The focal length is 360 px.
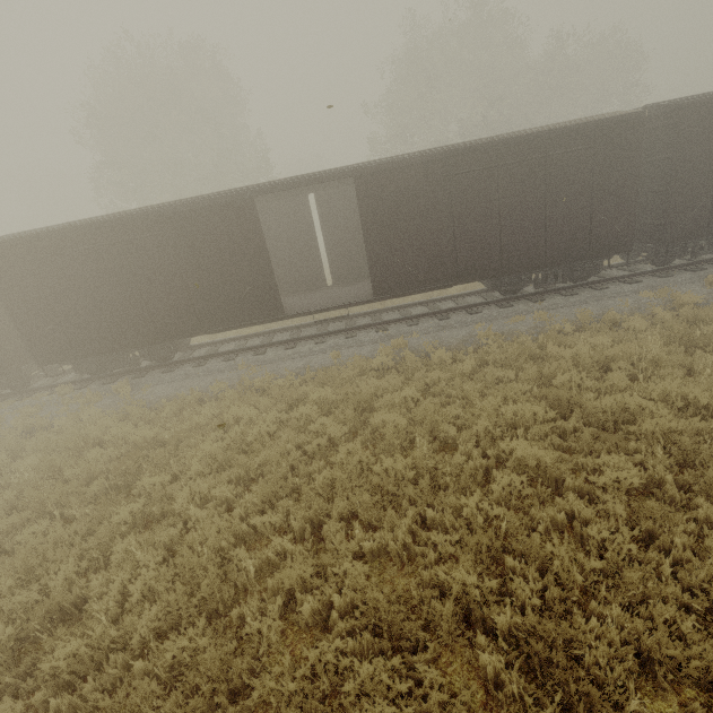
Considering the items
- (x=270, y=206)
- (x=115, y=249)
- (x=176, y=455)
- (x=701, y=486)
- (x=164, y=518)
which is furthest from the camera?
(x=270, y=206)

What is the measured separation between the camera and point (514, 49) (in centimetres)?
2543

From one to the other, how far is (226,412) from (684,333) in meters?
11.3

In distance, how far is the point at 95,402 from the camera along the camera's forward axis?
1115cm

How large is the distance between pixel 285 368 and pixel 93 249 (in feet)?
20.8

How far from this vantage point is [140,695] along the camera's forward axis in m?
3.41

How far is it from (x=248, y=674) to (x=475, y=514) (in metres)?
3.38

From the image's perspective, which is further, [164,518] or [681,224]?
[681,224]

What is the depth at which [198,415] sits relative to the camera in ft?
29.0

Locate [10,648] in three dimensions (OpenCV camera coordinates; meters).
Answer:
(-4.44, 3.74, 4.64)

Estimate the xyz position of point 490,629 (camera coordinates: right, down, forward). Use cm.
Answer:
(145, 297, 392)

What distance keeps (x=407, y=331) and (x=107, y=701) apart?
32.4ft

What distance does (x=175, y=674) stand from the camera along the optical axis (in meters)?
3.93

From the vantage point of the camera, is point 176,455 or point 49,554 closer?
point 49,554

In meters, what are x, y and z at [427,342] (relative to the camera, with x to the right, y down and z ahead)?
(1.95, -0.37, 9.92)

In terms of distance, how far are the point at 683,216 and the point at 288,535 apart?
1361 cm

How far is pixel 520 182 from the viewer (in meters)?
10.0

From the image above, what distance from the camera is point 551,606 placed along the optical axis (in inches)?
151

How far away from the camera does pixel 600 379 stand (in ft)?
25.9

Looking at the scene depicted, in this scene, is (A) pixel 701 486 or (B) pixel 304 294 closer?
(A) pixel 701 486

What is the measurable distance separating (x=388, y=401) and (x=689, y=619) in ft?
18.1

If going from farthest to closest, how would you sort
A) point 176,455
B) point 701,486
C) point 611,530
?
point 176,455
point 701,486
point 611,530

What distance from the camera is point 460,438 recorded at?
6.48 m
